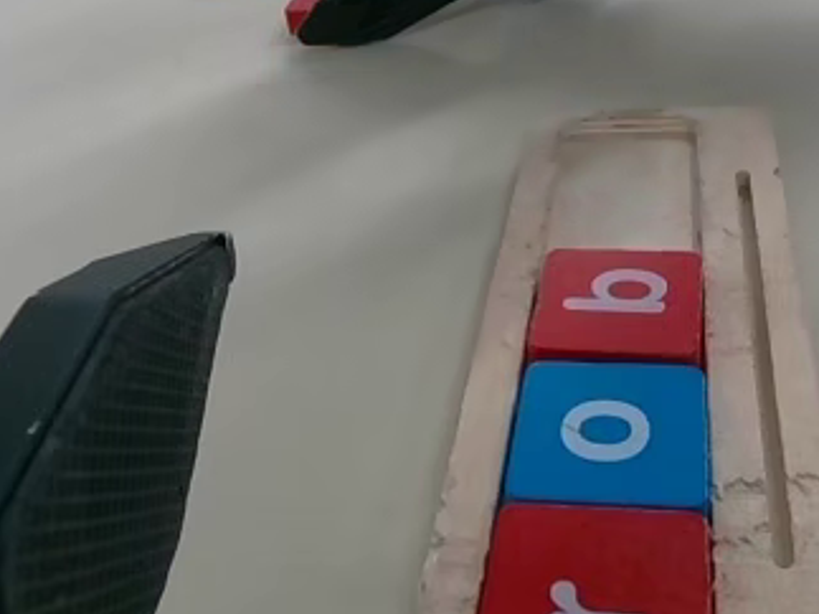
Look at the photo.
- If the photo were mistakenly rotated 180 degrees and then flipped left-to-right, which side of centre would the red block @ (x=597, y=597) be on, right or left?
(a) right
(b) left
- a
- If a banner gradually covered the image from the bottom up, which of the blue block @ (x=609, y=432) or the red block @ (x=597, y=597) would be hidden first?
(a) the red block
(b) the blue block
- a
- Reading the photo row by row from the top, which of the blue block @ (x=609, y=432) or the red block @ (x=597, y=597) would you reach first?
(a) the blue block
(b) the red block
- a
